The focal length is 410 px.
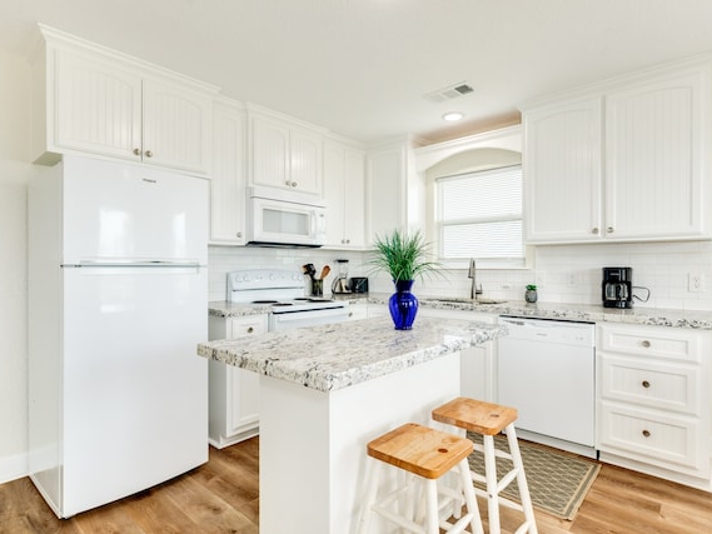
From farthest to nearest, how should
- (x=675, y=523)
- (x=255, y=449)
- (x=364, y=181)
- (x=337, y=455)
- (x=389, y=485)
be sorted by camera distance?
(x=364, y=181) > (x=255, y=449) > (x=675, y=523) > (x=389, y=485) > (x=337, y=455)

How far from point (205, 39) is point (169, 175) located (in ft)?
2.50

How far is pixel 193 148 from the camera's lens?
2751mm

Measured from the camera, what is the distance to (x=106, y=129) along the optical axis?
92.6 inches

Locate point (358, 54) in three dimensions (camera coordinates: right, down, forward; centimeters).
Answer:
(2, -124, 239)

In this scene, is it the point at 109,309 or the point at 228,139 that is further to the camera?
the point at 228,139

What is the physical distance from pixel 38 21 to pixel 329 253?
2.71 metres

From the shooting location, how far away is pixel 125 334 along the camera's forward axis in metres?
2.14

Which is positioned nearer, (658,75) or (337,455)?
(337,455)

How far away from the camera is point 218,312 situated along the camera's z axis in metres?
2.73

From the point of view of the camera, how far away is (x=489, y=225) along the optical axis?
3714mm

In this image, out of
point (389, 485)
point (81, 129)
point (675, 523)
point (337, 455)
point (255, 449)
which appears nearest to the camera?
point (337, 455)

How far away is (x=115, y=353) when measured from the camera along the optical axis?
6.92 ft

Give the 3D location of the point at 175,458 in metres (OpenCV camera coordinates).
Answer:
(-1.01, 1.08, 2.34)

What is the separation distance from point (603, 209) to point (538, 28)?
1.27m

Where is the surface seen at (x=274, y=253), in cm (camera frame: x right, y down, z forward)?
(-72, -12, 369)

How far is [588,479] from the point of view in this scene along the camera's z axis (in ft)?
7.52

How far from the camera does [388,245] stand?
5.79 ft

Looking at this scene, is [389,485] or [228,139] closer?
[389,485]

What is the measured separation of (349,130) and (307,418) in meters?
3.00

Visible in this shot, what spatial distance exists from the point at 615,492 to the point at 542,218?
1.77 m

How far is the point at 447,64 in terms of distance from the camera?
2505 millimetres

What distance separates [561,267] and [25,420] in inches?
146
